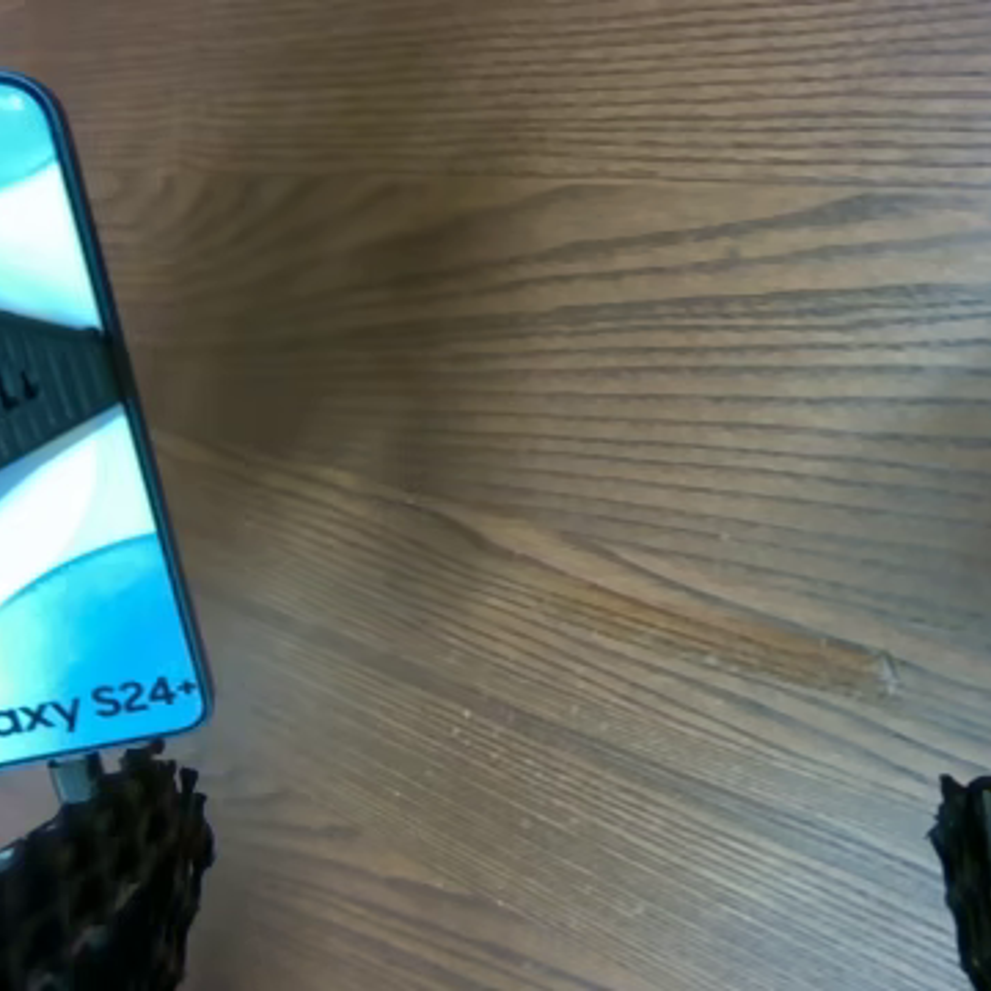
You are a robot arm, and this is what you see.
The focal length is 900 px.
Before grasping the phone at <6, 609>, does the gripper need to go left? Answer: yes
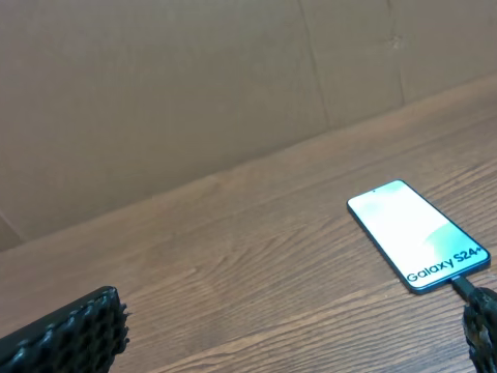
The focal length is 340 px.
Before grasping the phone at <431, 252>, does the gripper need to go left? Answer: no
